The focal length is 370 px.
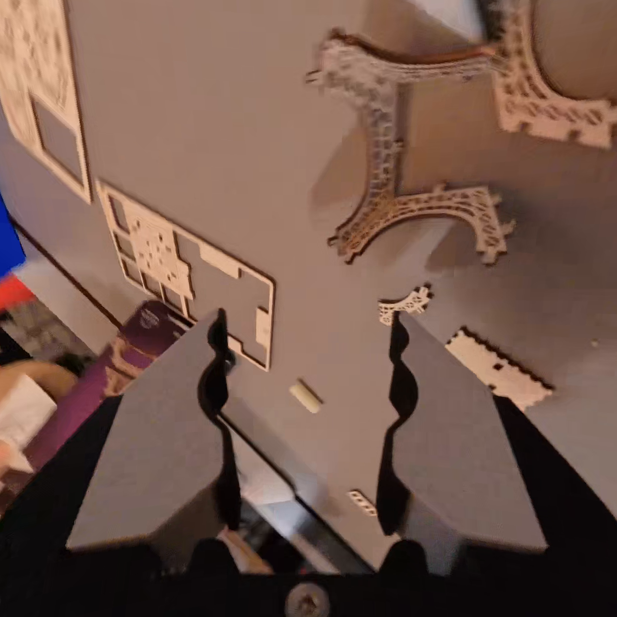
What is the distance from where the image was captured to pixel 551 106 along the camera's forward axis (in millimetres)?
115

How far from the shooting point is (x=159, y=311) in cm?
31.5

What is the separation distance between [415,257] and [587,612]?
0.134 metres

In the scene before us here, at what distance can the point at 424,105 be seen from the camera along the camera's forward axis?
0.135m

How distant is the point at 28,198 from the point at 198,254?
0.243m

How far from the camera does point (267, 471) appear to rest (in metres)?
0.402

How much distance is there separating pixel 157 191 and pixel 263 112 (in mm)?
109

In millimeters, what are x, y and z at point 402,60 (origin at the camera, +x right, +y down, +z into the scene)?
(28, -72, 120)

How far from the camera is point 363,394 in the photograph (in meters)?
0.234

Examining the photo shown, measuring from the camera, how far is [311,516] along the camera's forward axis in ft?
1.344

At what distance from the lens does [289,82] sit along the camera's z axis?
0.525 ft

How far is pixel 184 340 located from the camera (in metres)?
0.113

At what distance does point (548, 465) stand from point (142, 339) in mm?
301

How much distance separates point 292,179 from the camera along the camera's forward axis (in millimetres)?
183

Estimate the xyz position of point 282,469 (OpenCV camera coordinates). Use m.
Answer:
(-0.028, 0.177, 0.385)

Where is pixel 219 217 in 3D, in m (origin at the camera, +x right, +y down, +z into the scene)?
(-0.052, -0.051, 0.227)
